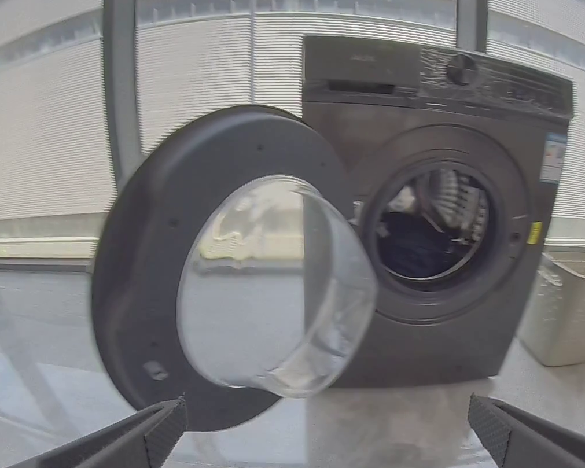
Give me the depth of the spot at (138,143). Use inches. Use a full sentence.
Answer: The spot at (138,143) is at a depth of 50 in.
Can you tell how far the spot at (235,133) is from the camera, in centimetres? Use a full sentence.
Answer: Measured from the camera, the spot at (235,133) is 30 cm away.
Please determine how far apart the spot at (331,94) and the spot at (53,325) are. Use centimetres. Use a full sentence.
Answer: The vector from the spot at (331,94) to the spot at (53,325) has a length of 133 cm.
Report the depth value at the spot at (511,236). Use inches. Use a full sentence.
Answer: The spot at (511,236) is at a depth of 23 in.
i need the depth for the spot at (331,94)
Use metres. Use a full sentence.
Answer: The spot at (331,94) has a depth from the camera of 0.51 m.
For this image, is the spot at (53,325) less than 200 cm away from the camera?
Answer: Yes
